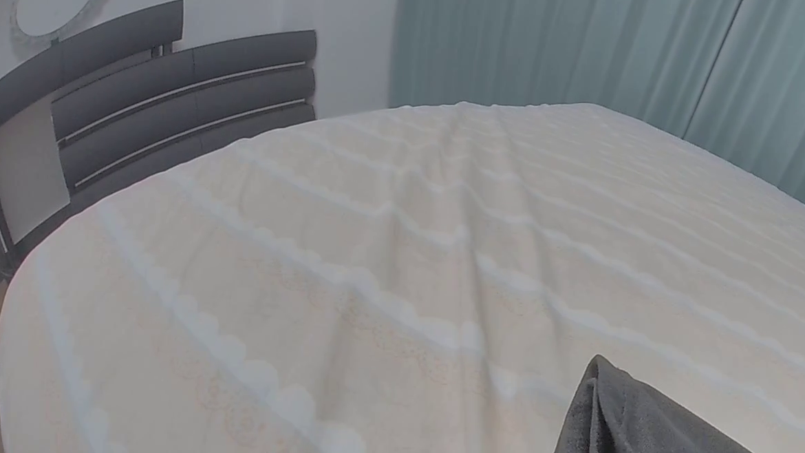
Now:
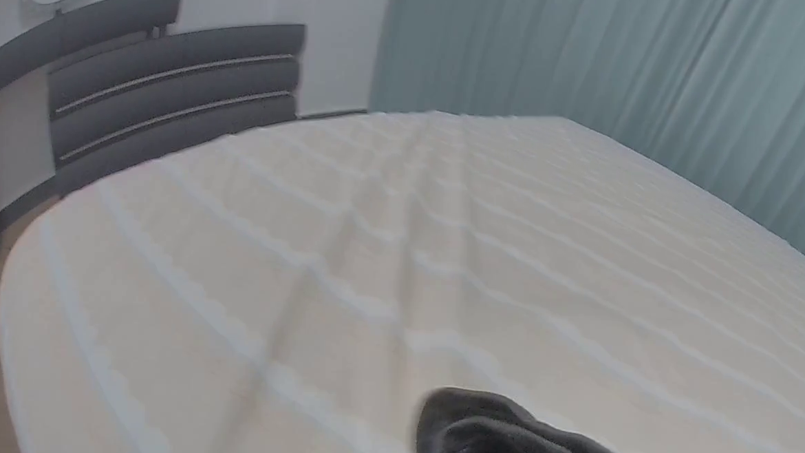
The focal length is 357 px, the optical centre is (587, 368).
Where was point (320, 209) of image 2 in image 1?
[357, 211]
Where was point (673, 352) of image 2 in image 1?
[783, 363]
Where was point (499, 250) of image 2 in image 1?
[576, 250]
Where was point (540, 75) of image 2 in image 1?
[564, 63]
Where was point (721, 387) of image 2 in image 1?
out of view
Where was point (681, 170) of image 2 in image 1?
[718, 153]
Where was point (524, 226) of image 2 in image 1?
[595, 220]
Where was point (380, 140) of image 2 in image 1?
[414, 133]
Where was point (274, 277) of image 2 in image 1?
[307, 300]
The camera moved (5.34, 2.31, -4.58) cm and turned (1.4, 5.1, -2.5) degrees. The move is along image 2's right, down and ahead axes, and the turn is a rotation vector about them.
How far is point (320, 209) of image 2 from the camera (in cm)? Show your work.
In image 1: (357, 211)
Lens distortion: too large to triangulate
Estimated depth ≈ 25.8 cm
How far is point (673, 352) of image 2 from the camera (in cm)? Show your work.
In image 1: (783, 363)
Lens distortion: too large to triangulate
Estimated depth ≈ 31.9 cm
